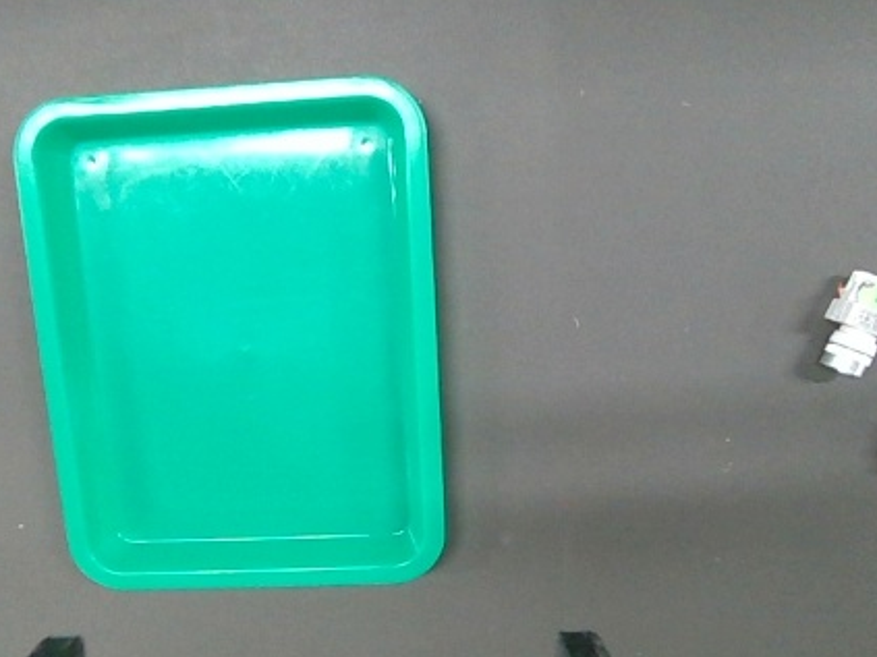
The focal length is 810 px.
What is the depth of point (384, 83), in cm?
49.0
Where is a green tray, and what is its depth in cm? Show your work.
Pixel: (229, 241)
Opposite edges: (216, 87), (248, 585)
Size in pixels = √((248 - 216)² + (585 - 87)²) = 499 px
Actual size ≈ 33.2 cm
Depth = focal length · actual size / size in pixels = 810 · 33.2 / 499 = 53.9 cm
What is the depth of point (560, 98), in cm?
50.9
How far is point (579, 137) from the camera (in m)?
0.51
